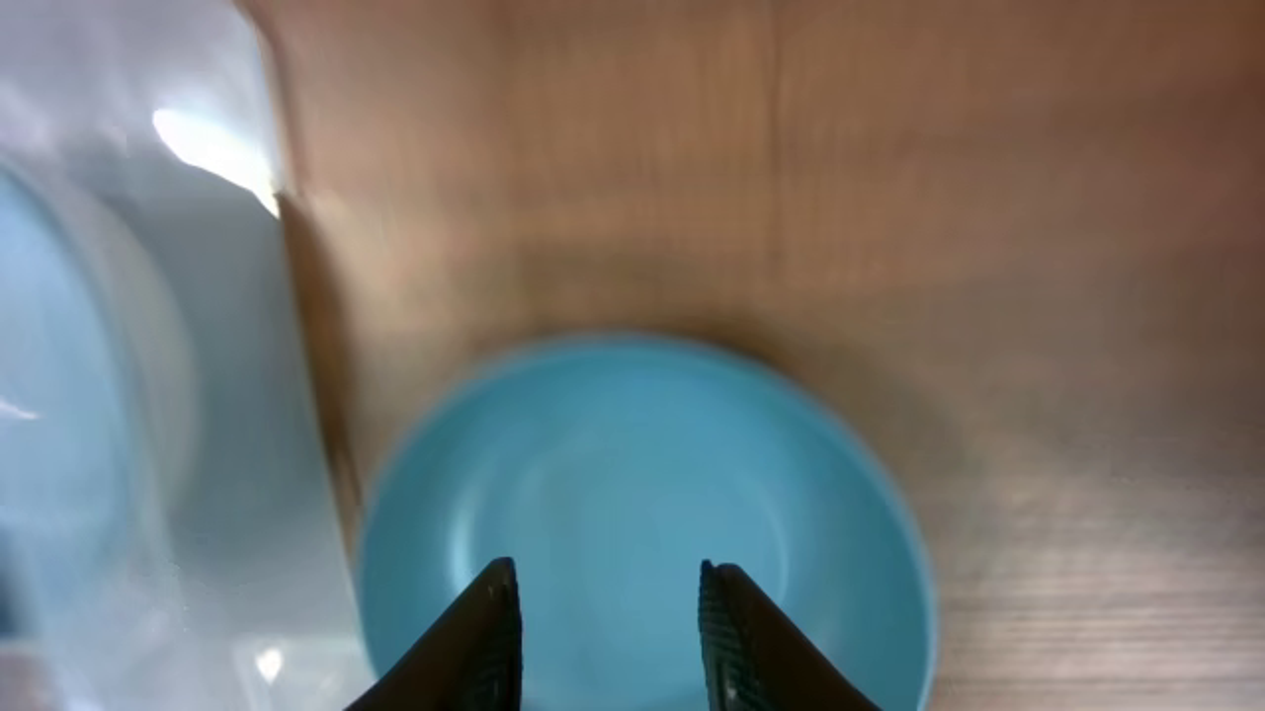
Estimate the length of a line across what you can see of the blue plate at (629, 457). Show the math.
True span ≈ 19.8 cm
Opposite edges: (368, 523), (912, 523)
Apparent span = 912 - 368 = 544 px
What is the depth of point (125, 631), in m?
0.312
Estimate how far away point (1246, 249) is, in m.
0.217
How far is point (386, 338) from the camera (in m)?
0.269
